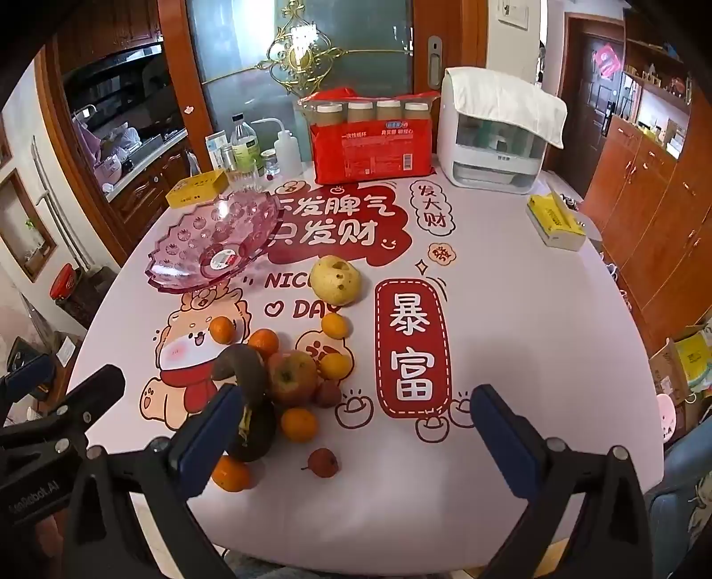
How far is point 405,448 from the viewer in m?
0.270

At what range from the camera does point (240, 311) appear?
0.395m

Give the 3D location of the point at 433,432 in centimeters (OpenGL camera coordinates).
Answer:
(8.7, -14.3, -27.9)

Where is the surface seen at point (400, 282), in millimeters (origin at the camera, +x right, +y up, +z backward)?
(67, 37, -412)

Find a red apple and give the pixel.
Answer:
[292, 377]

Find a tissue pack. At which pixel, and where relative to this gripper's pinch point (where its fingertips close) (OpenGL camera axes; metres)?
(556, 221), offset (0.404, 0.210, -0.294)

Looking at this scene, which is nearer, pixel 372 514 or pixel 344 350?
pixel 372 514

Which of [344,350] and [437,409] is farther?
[344,350]

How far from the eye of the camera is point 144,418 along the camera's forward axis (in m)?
0.287

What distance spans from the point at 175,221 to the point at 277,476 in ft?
2.220

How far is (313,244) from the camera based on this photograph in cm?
47.5

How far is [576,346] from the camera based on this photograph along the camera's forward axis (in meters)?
0.322

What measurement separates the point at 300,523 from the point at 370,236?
0.455 metres

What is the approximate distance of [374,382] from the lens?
12.63 inches

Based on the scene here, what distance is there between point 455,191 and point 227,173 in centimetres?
62.5

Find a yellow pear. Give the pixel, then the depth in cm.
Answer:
(335,280), 34.7 cm

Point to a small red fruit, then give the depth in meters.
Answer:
[324, 461], 0.243 meters

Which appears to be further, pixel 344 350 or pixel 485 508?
pixel 344 350

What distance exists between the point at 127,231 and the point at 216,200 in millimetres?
1157

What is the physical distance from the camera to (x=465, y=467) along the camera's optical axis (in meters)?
0.249

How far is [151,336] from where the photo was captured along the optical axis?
1.225 ft
